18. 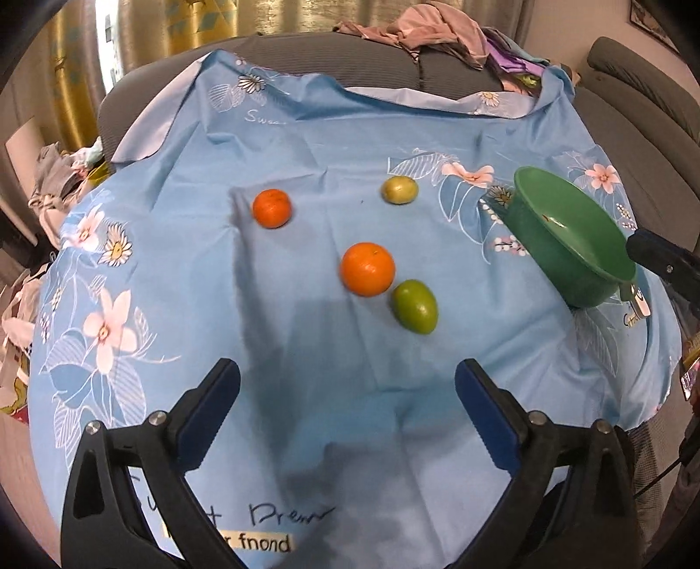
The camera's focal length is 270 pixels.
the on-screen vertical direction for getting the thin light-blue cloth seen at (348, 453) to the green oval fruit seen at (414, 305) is up
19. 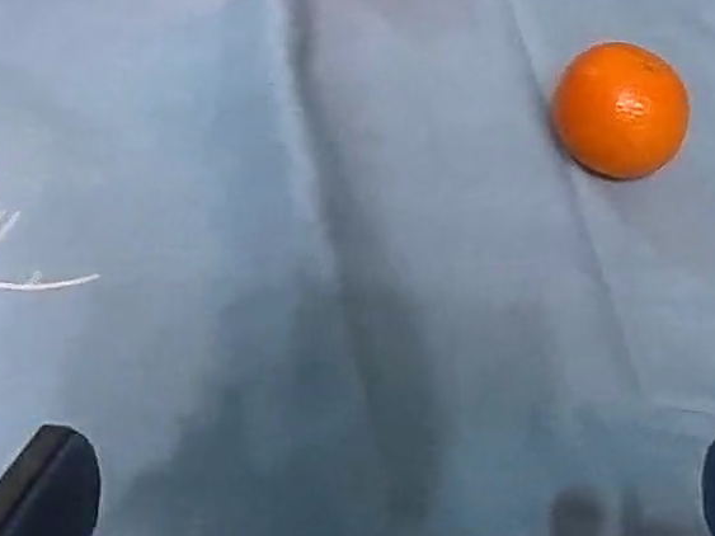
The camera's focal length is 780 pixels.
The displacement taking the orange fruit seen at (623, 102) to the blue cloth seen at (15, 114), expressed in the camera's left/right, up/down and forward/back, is 20 centimetres left, 0 centimetres down and 0 centimetres forward.
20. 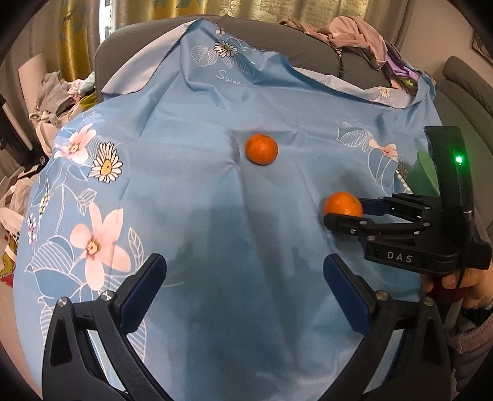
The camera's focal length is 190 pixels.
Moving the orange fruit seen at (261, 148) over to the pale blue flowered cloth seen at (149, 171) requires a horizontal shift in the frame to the left.
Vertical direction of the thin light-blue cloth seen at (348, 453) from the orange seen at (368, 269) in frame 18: down
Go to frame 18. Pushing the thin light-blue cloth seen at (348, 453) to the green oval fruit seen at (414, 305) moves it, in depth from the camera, farther
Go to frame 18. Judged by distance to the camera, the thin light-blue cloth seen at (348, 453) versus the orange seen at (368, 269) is closer.
